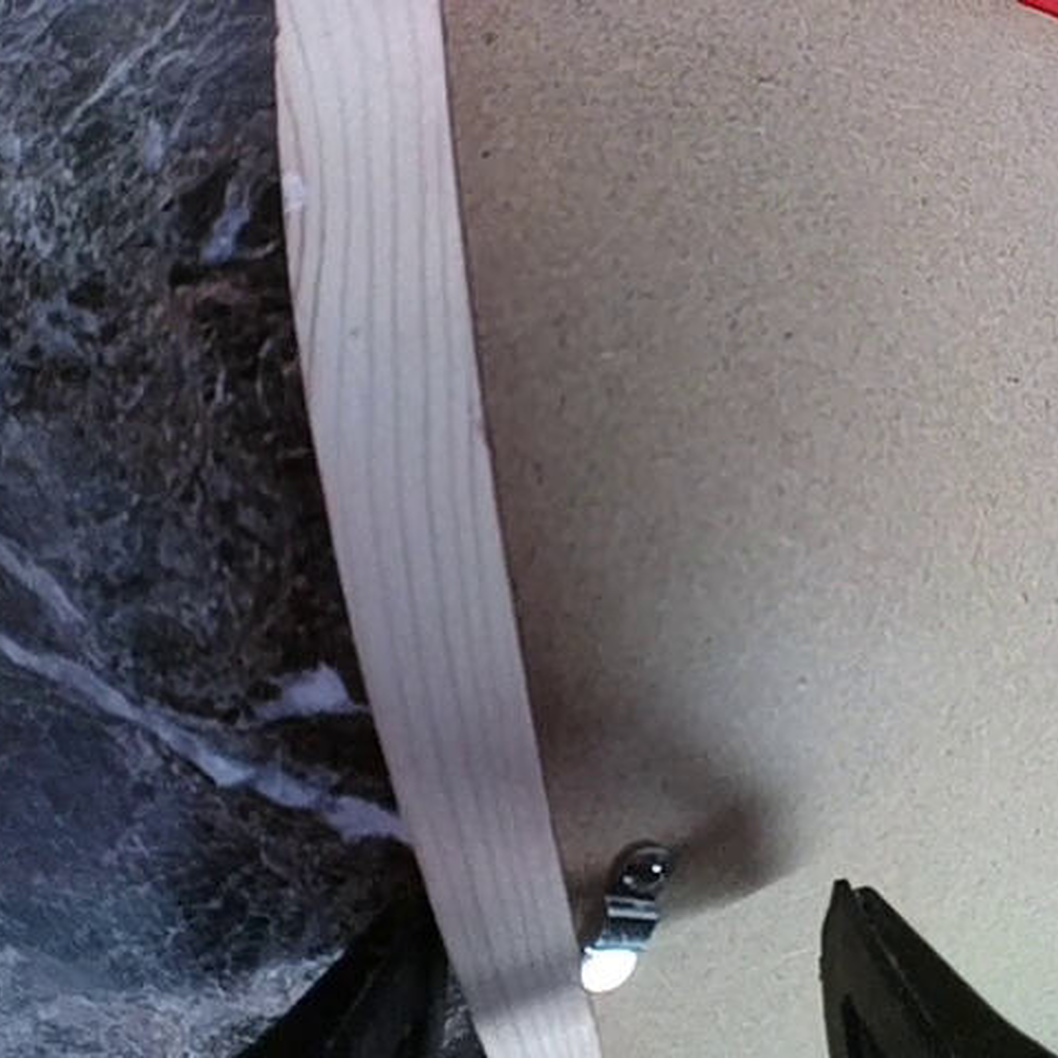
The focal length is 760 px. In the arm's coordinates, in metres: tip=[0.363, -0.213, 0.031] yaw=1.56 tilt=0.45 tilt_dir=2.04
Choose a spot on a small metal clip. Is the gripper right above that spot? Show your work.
Small metal clip: at (644, 865)
Where the gripper would land: (614, 900)
Offset right in the picture: about 0.005 m
Offset up in the picture: about 0.005 m
Picture right, in the arm's axes = (cos(yaw), sin(yaw)) = (cos(1.56), sin(1.56)) = (0.011, 1.000)
Picture up, in the arm's axes = (-sin(yaw), cos(yaw)) = (-1.000, 0.011)
Move = offset right * picture right + offset up * picture up = 0.005 * (0.011, 1.000) + 0.005 * (-1.000, 0.011) = (-0.005, 0.005) m
Goal = tip + move = (0.363, -0.213) + (-0.005, 0.005) = (0.358, -0.208) m
Distance to move = sqrt((-0.005)^2 + 0.005^2) = 0.007 m
Lined up (within 0.02 m)? 0.007 < 0.02, so yes
